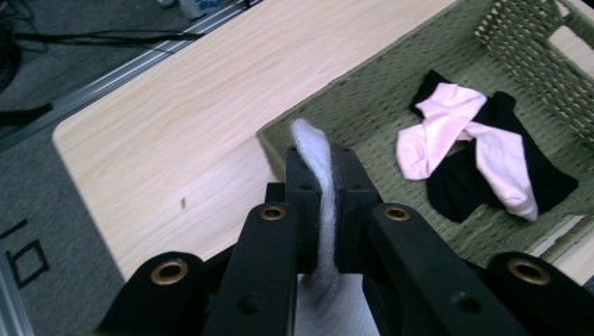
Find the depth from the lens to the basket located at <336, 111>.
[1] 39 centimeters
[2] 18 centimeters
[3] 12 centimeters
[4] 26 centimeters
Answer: 1
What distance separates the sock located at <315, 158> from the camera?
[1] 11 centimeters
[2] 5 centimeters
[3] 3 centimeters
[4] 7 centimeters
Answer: 1
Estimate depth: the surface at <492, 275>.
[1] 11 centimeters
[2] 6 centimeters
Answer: 2
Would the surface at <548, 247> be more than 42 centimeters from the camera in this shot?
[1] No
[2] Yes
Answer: 1
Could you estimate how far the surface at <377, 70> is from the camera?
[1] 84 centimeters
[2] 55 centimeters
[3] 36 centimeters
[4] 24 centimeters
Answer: 3
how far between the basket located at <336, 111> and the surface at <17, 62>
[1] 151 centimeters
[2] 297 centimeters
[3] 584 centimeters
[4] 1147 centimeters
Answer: 1
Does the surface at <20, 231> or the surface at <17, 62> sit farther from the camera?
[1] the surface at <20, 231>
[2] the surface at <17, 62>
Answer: 2
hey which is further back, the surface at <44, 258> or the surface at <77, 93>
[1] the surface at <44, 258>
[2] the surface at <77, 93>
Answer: 2
